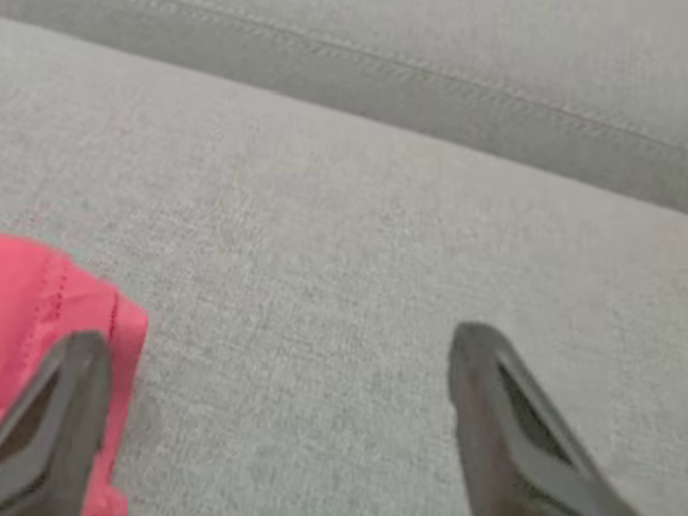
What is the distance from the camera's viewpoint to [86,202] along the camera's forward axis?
25.6 cm

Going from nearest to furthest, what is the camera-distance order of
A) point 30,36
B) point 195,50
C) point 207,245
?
point 207,245 → point 30,36 → point 195,50

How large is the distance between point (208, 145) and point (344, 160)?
5.4 cm

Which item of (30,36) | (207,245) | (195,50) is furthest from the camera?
(195,50)

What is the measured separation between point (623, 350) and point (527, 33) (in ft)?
0.967

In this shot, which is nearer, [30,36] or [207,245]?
[207,245]

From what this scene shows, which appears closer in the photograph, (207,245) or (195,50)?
(207,245)

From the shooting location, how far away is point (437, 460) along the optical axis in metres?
0.214

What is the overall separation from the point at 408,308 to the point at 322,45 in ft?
0.912

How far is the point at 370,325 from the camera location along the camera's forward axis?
0.803 feet

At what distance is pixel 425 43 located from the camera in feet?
1.644

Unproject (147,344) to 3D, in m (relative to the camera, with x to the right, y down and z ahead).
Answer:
(-0.051, 0.023, 0.216)

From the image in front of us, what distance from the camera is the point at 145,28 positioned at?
1.620ft

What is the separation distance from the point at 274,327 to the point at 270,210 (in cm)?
5.7

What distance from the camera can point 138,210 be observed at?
0.848ft

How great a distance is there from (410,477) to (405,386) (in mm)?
30

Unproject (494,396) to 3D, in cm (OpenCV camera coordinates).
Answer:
(1.6, 1.5, 9.5)

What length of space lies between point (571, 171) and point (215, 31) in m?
0.221

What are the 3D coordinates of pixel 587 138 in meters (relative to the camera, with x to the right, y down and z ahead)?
(0.137, -0.068, 0.498)

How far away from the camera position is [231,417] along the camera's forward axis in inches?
8.10

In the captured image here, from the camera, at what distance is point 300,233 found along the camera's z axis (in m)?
0.272

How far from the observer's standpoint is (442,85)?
1.628 feet
